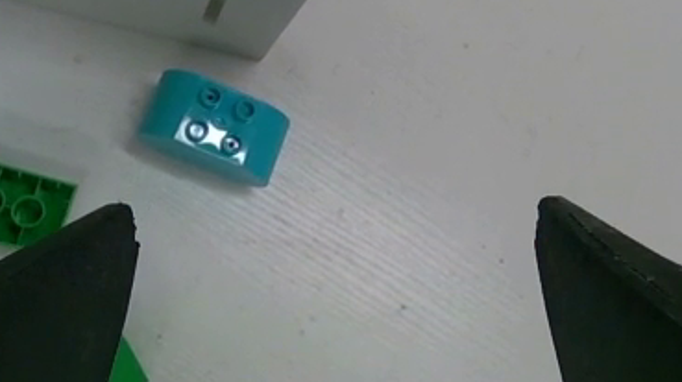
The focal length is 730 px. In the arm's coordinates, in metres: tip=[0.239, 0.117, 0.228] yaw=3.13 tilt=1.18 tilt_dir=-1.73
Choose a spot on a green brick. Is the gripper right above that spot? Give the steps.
Green brick: at (0, 203)
Spot straight below the gripper: (202, 281)
Error right in the picture ≈ -0.087 m
Error up in the picture ≈ 0.029 m
Picture right, in the arm's axes = (cos(yaw), sin(yaw)) = (cos(3.13), sin(3.13)) = (-1.000, 0.012)
Picture up, in the arm's axes = (-sin(yaw), cos(yaw)) = (-0.012, -1.000)
Move = error right · picture right + error up · picture up = -0.087 · (-1.000, 0.012) + 0.029 · (-0.012, -1.000) = (0.087, -0.030) m
Goal = tip + move = (0.239, 0.117) + (0.087, -0.030) = (0.326, 0.087) m
Length of the move = √(0.087² + (-0.030)²) = 0.092 m
Lined up (within 0.02 m)? 0.092 ≥ 0.02, so no
